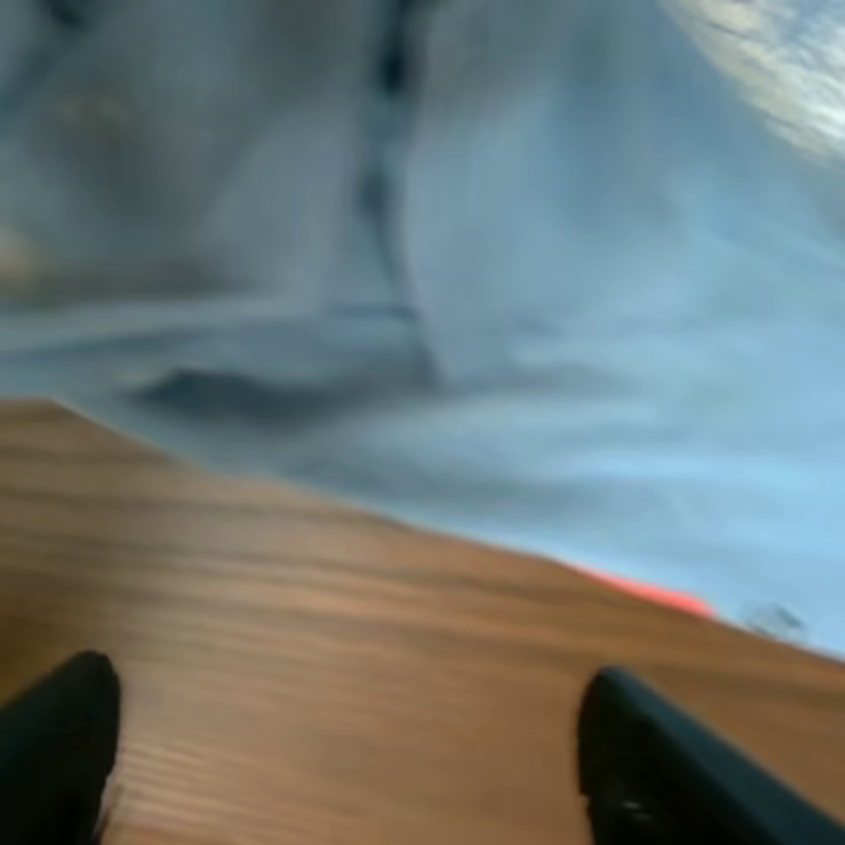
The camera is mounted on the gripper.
> distance from fingertips to the blue cloth at column 604, row 278? Roughly is fine. Don't use digits.
Ten centimetres.
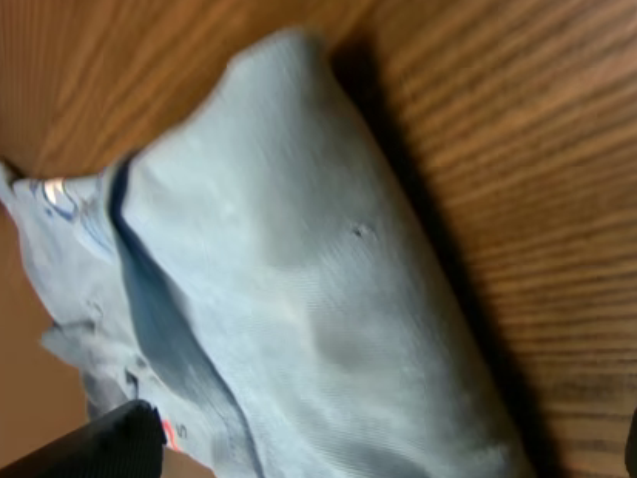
> distance from fingertips to the cloth at column 236, row 276? Roughly is fine. Don't use digits.
Six centimetres.
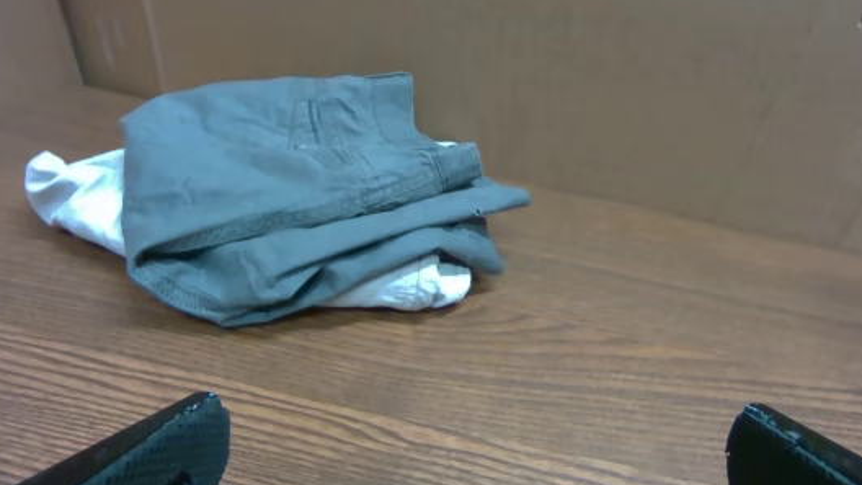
> distance from fingertips to the grey garment at column 294, row 193? Roughly is fine. Don't use digits.
Thirty centimetres.
